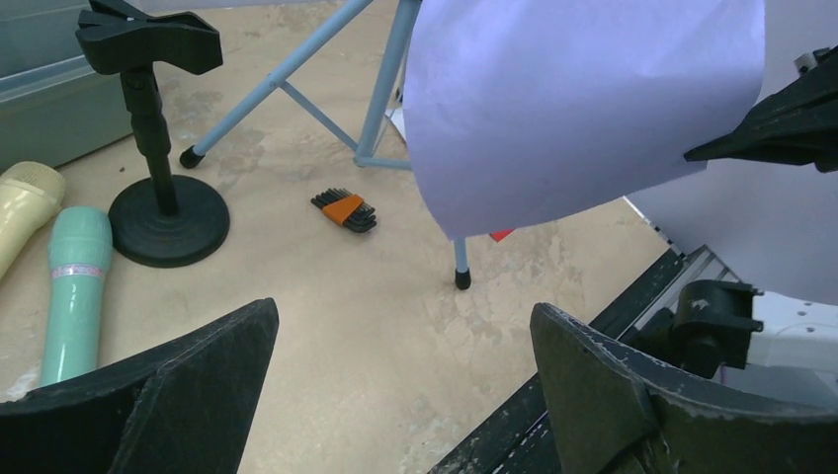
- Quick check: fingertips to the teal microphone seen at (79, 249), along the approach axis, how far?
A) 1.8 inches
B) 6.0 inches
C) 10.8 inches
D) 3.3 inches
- B
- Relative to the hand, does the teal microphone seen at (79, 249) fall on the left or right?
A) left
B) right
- A
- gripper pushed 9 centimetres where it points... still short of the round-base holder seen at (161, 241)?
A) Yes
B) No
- A
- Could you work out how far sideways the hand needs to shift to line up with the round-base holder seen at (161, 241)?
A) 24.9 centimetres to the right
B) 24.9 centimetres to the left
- B
